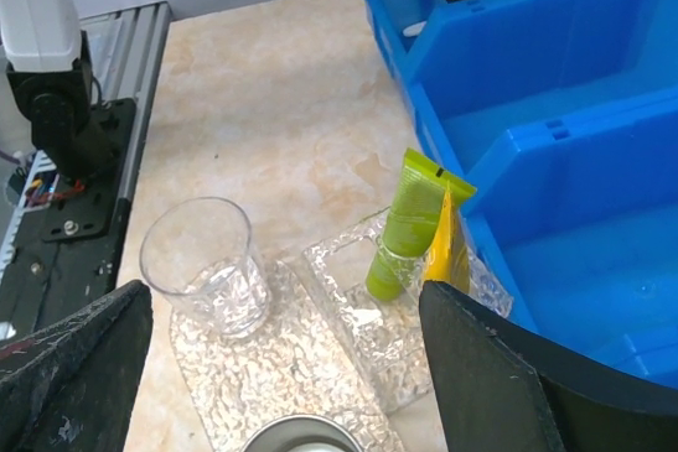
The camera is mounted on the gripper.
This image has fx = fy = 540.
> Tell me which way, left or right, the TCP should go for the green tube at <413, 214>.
Right, that's it.
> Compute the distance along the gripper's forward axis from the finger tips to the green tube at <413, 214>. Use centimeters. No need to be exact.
Looks like 13 cm.
